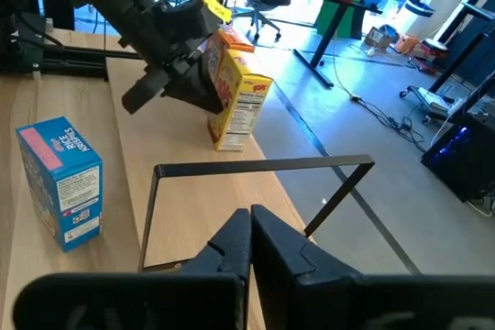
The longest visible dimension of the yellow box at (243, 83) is 0.14 meters.
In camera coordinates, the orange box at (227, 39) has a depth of 0.42 meters.
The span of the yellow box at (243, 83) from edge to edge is 0.06 meters.
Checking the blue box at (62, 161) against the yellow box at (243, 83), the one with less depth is the blue box.
